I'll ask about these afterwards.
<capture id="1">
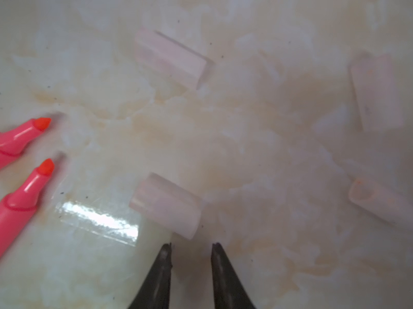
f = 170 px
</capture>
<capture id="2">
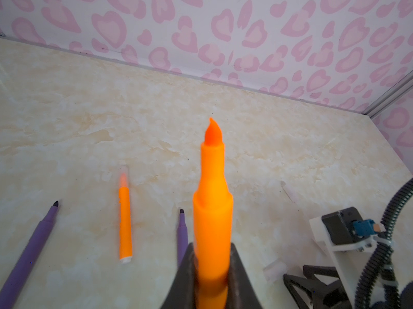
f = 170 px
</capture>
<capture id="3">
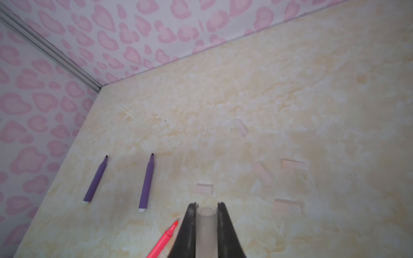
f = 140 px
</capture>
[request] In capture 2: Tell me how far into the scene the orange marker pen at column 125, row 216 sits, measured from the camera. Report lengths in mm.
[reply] 250
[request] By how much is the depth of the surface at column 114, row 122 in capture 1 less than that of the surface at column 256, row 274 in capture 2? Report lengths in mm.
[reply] 170
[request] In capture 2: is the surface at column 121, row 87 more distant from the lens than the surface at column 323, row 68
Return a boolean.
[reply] False
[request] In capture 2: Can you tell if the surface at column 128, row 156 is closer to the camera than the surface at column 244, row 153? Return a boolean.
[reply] True
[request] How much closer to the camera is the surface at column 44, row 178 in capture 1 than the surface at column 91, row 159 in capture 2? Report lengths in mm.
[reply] 213
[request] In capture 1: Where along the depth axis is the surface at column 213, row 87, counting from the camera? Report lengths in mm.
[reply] 100
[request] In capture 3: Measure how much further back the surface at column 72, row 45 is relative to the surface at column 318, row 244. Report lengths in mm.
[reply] 374
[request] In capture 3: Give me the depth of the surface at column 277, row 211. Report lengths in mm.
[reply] 227
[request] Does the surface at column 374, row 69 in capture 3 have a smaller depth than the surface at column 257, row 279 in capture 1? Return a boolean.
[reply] False
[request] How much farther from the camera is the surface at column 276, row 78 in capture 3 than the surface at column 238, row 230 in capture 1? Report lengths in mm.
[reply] 238
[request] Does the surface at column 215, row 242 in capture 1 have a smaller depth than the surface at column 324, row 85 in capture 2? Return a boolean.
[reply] True
